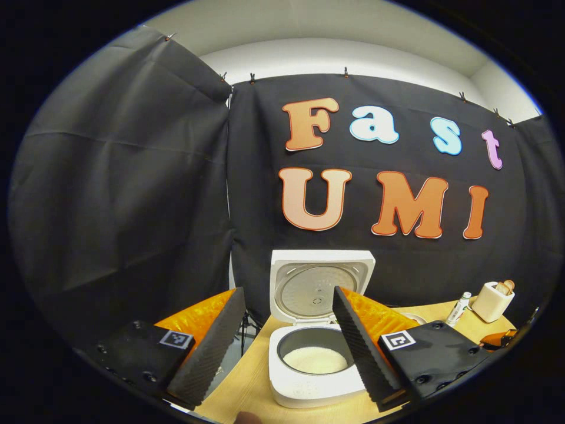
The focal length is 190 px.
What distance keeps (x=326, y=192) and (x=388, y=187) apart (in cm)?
27.1

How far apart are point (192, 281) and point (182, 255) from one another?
148mm

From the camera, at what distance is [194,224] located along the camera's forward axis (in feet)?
2.374

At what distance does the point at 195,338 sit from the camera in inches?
2.79

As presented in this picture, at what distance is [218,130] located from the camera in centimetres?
84.2

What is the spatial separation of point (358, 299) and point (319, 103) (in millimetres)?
942

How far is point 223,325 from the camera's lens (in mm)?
97

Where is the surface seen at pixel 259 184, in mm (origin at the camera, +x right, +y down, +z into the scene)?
(-114, -156, 930)

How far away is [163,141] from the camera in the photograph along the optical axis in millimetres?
516

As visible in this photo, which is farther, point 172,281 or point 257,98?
point 257,98

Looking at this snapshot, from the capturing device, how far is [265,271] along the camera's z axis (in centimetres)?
100.4

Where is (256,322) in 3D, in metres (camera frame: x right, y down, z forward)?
(-0.183, 0.861, 1.083)

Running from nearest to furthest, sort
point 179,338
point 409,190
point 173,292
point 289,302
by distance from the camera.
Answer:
point 179,338
point 289,302
point 173,292
point 409,190

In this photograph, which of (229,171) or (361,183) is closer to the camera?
(361,183)

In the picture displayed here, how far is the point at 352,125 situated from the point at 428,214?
0.562m

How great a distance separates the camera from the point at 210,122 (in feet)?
2.522

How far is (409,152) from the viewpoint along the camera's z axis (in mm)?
646

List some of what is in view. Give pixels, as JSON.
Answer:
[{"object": "white rice cooker", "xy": [317, 386]}, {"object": "toaster", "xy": [492, 300]}]
